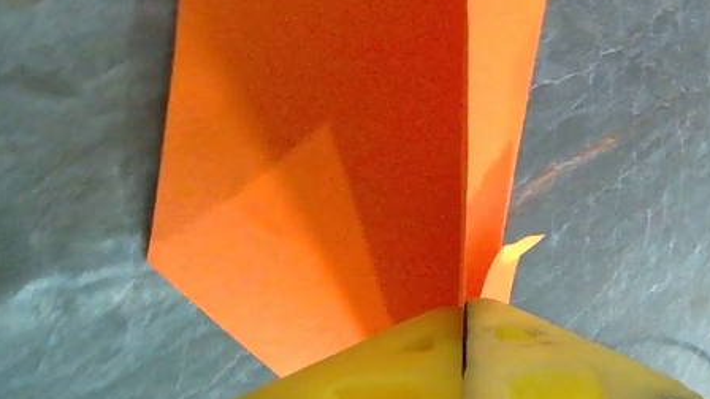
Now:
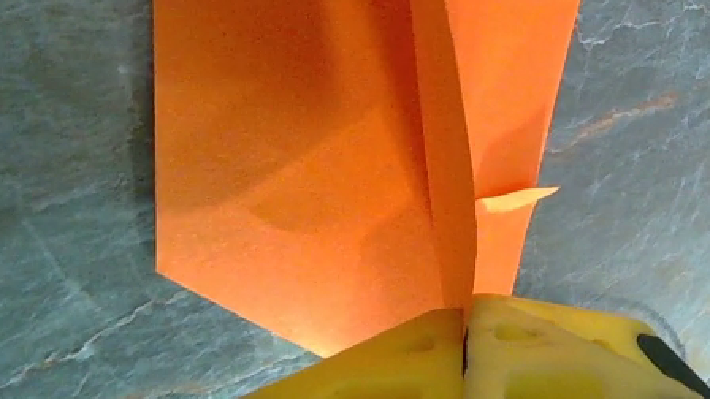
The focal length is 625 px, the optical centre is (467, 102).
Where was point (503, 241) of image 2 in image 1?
hidden
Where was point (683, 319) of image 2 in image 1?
[692, 344]
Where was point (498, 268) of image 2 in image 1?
hidden
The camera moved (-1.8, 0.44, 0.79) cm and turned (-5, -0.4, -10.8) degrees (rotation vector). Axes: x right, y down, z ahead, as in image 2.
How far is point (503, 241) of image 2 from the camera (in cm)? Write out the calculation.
Match in image 1: hidden, so can't triangulate
Depth ≈ 17.0 cm
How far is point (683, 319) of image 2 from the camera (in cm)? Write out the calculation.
Match in image 1: (692, 344)
Lens distortion: small
With the camera's turn undone = (692, 344) rotated by (5, 0.4, 10.8) degrees = (647, 321)
Disparity in x = 647 - 683 = -36 px
Pixels from centre = 647 - 467 = 180 px
Depth = (focal length · move right - pixels from centre · move ahead) / disparity = (625 · (-1.8) - 180 · 0.79) / (-36) = (-1125 - 142.2) / (-36) = -1267.2 / (-36) = 35.2 cm
